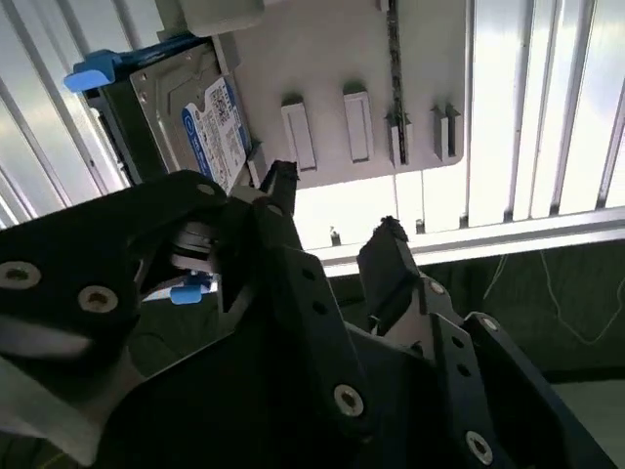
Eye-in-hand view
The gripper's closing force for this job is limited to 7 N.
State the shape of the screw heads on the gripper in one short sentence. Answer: The screw heads are round.
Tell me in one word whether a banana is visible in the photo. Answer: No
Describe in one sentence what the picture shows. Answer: A black robotic gripper with metal screws is in front of a hard drive with blue-ended parts and a grey plastic plate, which rest on a ribbed, shiny metallic surface.
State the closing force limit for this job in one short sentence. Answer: The closing force limit is 7 N.
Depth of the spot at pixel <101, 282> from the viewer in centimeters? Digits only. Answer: 6.6
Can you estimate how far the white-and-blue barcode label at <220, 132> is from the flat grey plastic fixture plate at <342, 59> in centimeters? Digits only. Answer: 10.8
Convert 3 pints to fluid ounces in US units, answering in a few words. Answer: 48 US fluid ounces
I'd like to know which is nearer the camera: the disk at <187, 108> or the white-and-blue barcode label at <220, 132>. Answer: disk
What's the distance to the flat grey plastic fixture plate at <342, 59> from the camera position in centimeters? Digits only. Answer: 27.9
